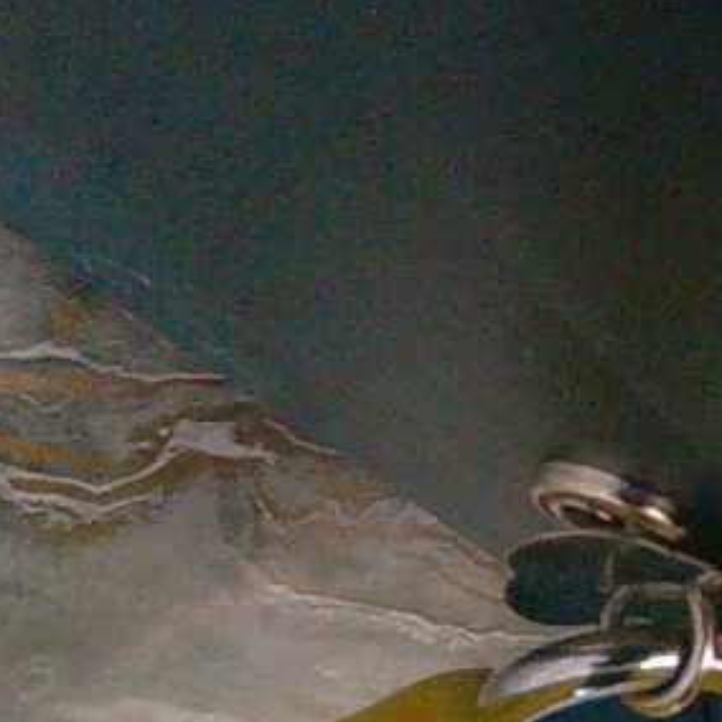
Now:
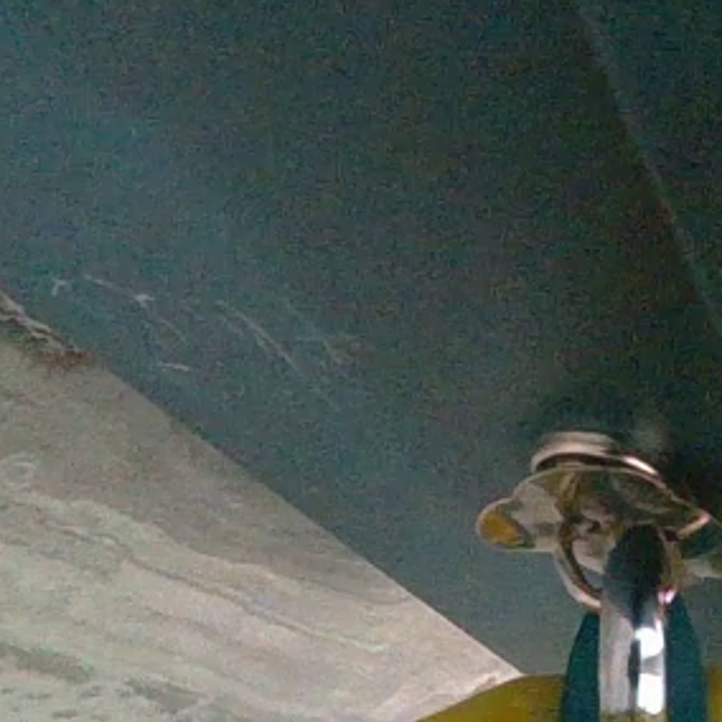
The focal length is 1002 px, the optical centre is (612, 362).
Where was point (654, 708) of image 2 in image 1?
moved
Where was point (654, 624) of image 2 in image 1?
moved
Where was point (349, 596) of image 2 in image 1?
out of view
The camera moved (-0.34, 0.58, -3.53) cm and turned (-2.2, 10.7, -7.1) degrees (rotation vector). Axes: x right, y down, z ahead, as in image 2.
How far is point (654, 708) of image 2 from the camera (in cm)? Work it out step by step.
In image 1: it moved, so can't triangulate
Estimated depth ≈ 7.2 cm
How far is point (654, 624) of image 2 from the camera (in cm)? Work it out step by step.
In image 1: it moved, so can't triangulate
Estimated depth ≈ 7.4 cm
